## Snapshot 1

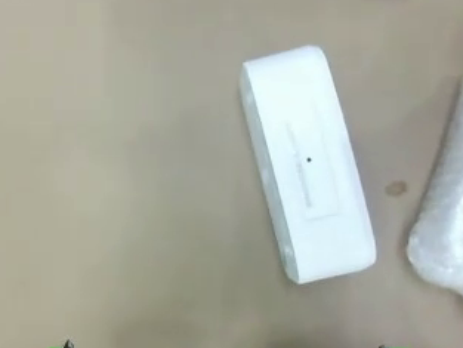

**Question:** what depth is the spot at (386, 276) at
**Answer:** 36.4 centimeters

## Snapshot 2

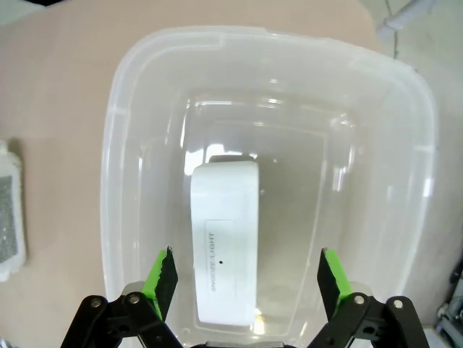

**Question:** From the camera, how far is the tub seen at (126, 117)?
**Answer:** 15.0 centimeters

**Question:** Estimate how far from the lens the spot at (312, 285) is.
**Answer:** 26.3 centimeters

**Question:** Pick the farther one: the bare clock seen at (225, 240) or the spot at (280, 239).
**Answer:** the spot at (280, 239)

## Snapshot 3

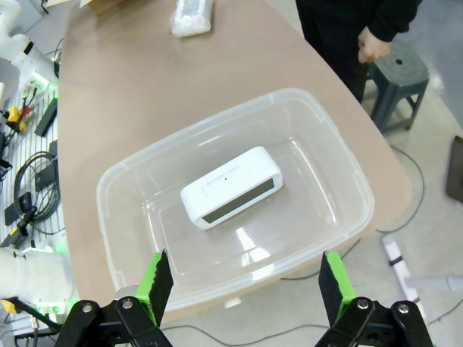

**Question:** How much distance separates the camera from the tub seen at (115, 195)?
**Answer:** 38.0 centimeters

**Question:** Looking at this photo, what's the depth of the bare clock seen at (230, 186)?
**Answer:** 35.1 centimeters

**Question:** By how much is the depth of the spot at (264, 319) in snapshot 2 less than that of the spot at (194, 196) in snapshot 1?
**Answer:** 8.9 centimeters

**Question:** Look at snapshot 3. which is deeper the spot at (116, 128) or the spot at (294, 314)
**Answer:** the spot at (294, 314)

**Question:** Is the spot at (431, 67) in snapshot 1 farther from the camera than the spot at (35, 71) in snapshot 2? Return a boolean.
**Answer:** true

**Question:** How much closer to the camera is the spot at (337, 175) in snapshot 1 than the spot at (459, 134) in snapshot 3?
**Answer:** 92.7 centimeters

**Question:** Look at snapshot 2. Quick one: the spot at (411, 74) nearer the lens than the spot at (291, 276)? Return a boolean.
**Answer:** true

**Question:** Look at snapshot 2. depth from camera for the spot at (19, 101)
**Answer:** 25.0 centimeters

